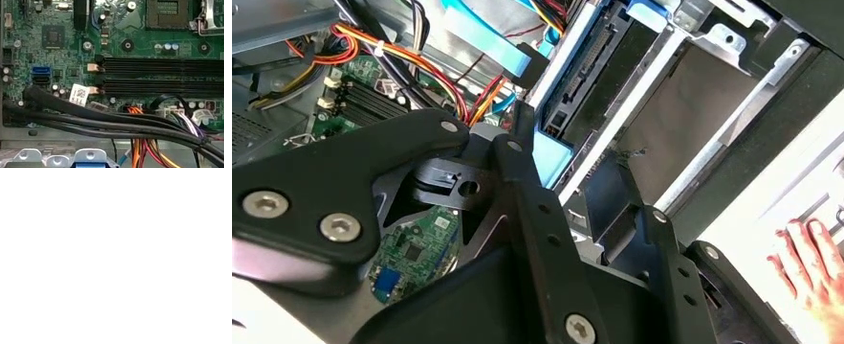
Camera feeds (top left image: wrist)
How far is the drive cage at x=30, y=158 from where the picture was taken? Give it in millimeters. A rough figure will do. 178
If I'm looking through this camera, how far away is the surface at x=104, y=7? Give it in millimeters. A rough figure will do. 342
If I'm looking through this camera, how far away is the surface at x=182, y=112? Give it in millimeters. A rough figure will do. 312
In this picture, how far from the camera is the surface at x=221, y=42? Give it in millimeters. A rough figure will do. 352
